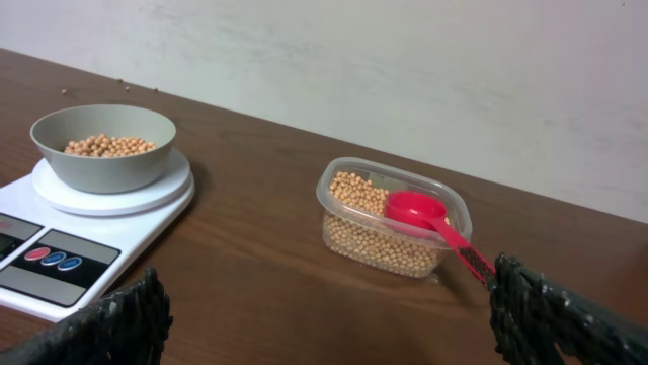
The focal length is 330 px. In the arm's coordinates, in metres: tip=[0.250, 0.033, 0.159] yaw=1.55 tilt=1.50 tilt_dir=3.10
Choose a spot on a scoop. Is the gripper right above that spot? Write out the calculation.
Scoop: at (425, 215)
Spot straight below the gripper: below the image
Error right in the image ~ 0.130 m
Error up in the image ~ 0.214 m
Image right, in the arm's axes = (cos(yaw), sin(yaw)) = (cos(1.55), sin(1.55)) = (0.021, 1.000)
Image up, in the arm's axes = (-sin(yaw), cos(yaw)) = (-1.000, 0.021)
Move = error right * image right + error up * image up = 0.130 * (0.021, 1.000) + 0.214 * (-1.000, 0.021) = (-0.211, 0.134) m
Target = tip + move = (0.250, 0.033) + (-0.211, 0.134) = (0.039, 0.167) m
Distance to move = sqrt((-0.211)**2 + 0.134**2) = 0.250 m
Lined up (within 0.02 m)? 0.250 >= 0.02, so no
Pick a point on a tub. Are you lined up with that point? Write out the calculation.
Tub: at (377, 244)
Spot straight below the gripper: below the image
Error right in the image ~ 0.081 m
Error up in the image ~ 0.189 m
Image right, in the arm's axes = (cos(yaw), sin(yaw)) = (cos(1.55), sin(1.55)) = (0.021, 1.000)
Image up, in the arm's axes = (-sin(yaw), cos(yaw)) = (-1.000, 0.021)
Move = error right * image right + error up * image up = 0.081 * (0.021, 1.000) + 0.189 * (-1.000, 0.021) = (-0.187, 0.085) m
Target = tip + move = (0.250, 0.033) + (-0.187, 0.085) = (0.063, 0.118) m
Distance to move = sqrt((-0.187)**2 + 0.085**2) = 0.205 m
Lined up (within 0.02 m)? 0.205 >= 0.02, so no
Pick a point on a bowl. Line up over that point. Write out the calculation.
Bowl: at (103, 149)
Spot straight below the gripper: below the image
Error right in the image ~ -0.207 m
Error up in the image ~ 0.241 m
Image right, in the arm's axes = (cos(yaw), sin(yaw)) = (cos(1.55), sin(1.55)) = (0.021, 1.000)
Image up, in the arm's axes = (-sin(yaw), cos(yaw)) = (-1.000, 0.021)
Move = error right * image right + error up * image up = -0.207 * (0.021, 1.000) + 0.241 * (-1.000, 0.021) = (-0.245, -0.202) m
Target = tip + move = (0.250, 0.033) + (-0.245, -0.202) = (0.005, -0.169) m
Distance to move = sqrt((-0.245)**2 + (-0.202)**2) = 0.318 m
Lined up before the move (within 0.02 m)? 0.318 >= 0.02, so no
